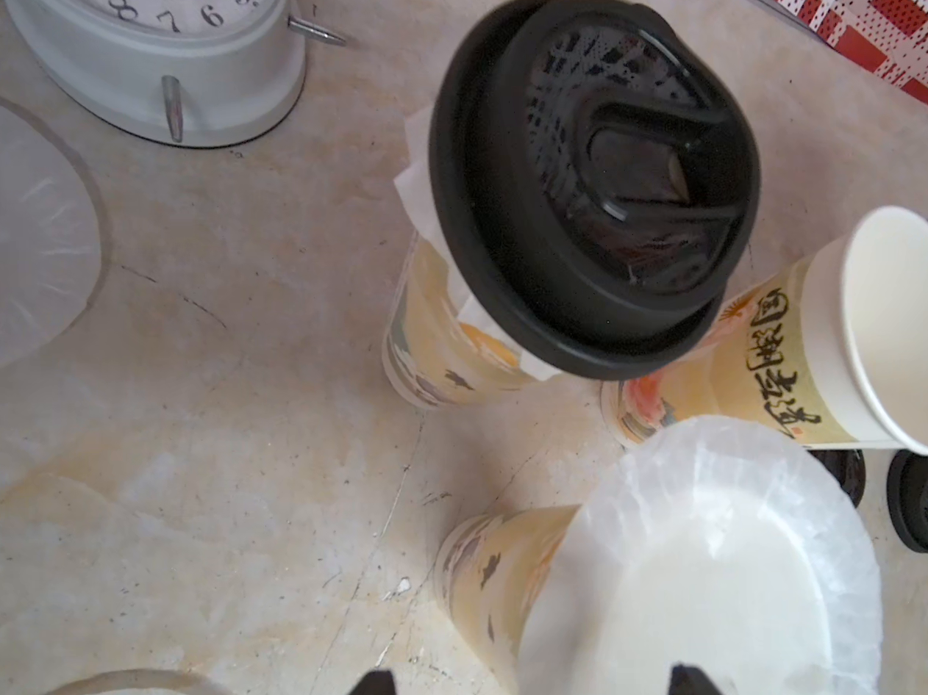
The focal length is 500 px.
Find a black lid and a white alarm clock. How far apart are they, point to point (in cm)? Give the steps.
Black lid: pixel (593, 154), depth ≈ 11.1 cm
White alarm clock: pixel (181, 56), depth ≈ 20.0 cm
Difference across the image ≈ 17.5 cm
Depth difference = 20.0 − 11.1 = 8.9 cm
Distance = √(difference across the image² + depth difference²) = √(17.5² + 8.9²) = 19.6 cm
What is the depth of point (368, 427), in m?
0.258
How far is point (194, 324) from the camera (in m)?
0.230
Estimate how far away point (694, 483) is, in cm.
12.1
